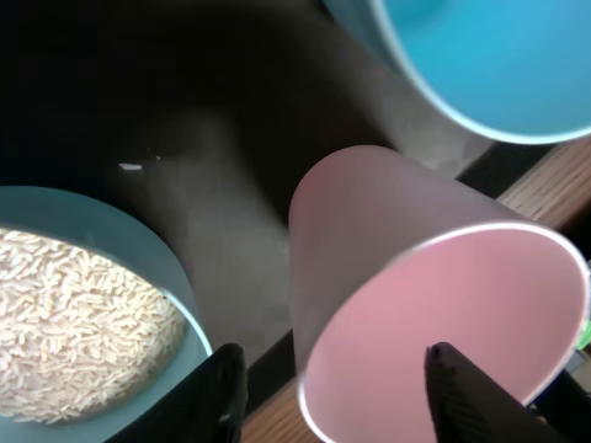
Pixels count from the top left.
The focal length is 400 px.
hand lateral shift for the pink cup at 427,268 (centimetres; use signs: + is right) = +3.5
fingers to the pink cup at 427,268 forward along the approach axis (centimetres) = 5.7
